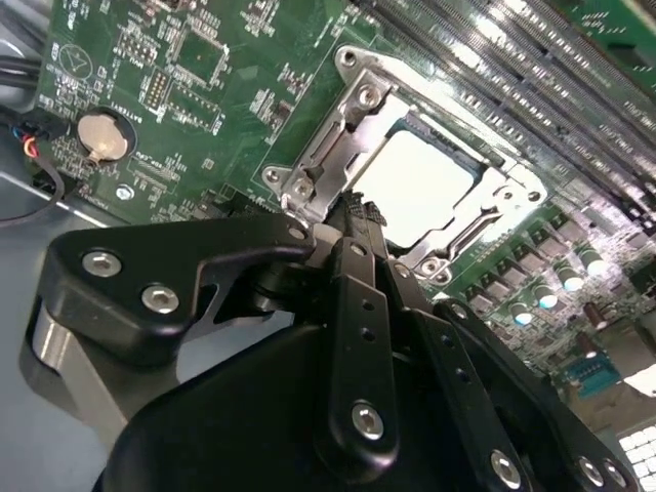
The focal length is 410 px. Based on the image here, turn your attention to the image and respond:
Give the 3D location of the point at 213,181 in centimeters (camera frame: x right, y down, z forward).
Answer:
(-4.9, -2.7, 17.7)

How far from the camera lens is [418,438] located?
7.1 centimetres

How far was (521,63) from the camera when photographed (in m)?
0.137

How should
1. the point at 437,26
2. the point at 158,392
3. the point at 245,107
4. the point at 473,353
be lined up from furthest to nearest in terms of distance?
the point at 245,107 → the point at 437,26 → the point at 473,353 → the point at 158,392

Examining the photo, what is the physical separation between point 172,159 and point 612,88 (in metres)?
0.169

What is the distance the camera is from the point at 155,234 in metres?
0.083

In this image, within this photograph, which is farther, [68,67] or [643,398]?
[643,398]

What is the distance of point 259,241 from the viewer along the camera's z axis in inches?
3.90

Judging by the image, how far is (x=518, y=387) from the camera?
95 millimetres

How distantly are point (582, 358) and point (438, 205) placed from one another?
0.136 m

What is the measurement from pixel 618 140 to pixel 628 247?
55 mm

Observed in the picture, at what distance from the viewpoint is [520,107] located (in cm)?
14.6

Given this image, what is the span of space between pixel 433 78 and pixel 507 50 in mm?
25

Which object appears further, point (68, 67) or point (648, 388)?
point (648, 388)

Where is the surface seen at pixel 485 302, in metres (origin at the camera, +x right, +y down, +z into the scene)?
(0.077, 0.028, 0.196)

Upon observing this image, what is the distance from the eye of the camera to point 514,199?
0.543 ft

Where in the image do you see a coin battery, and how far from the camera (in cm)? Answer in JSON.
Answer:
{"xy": [100, 136], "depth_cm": 16.2}

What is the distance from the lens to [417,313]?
0.100 metres

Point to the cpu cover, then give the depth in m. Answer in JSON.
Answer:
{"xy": [326, 153], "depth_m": 0.158}
